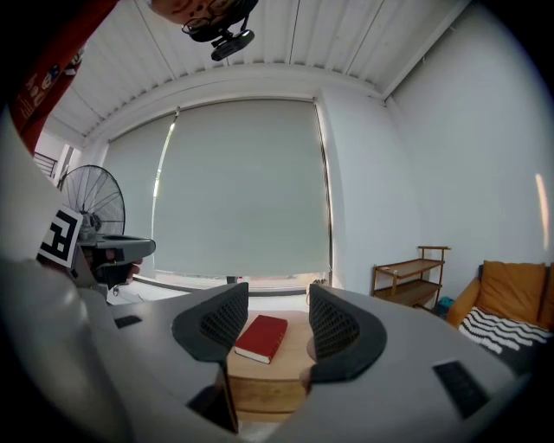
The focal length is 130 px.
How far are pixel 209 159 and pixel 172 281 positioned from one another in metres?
1.293

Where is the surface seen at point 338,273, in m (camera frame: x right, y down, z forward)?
(0.492, 0.466, 1.011)

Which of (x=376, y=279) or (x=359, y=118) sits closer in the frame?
(x=376, y=279)

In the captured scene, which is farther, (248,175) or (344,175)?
(248,175)

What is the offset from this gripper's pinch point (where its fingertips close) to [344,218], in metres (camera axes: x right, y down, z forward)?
(0.504, -0.061, 0.834)

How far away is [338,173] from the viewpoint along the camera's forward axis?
100.9 cm

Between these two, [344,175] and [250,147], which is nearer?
[344,175]

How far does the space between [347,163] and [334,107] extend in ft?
2.266

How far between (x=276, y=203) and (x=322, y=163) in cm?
62.4

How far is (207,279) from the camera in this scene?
1.046 meters

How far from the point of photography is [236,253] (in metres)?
1.044

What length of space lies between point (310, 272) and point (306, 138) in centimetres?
131.8

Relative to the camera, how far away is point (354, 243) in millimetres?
920

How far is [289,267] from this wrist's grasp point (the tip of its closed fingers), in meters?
1.037

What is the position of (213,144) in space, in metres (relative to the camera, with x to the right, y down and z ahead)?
(-0.672, -0.747, 1.111)

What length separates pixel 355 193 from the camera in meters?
0.960

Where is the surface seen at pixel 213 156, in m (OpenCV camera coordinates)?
(-0.648, -0.612, 1.100)

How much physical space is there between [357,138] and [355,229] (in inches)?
34.62

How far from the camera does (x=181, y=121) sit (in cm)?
110.4

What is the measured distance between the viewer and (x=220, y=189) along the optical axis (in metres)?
1.078

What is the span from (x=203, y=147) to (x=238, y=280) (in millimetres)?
1326

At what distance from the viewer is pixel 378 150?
3.411 feet

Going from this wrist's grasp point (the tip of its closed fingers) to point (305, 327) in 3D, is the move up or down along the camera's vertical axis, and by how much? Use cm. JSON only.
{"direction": "down", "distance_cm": 53.4}

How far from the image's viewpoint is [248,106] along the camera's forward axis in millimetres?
1192

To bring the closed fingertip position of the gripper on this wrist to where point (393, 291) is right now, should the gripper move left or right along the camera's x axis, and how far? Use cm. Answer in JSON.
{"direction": "right", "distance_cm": 75.2}
